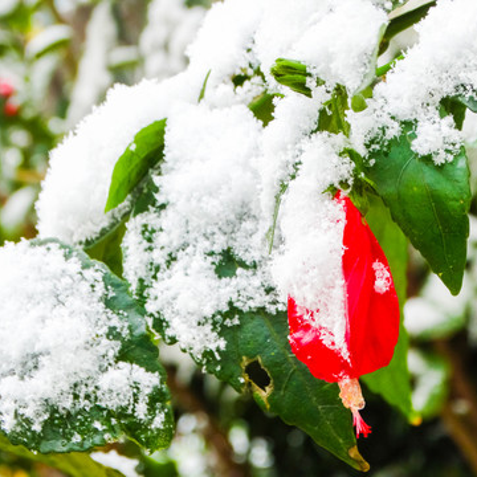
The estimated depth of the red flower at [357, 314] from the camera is nine inches.
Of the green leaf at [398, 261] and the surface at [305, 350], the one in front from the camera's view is the surface at [305, 350].
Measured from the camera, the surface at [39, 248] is ten inches away.
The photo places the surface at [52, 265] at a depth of ten inches.
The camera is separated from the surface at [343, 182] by nine inches.
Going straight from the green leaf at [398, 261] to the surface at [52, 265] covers four inches.
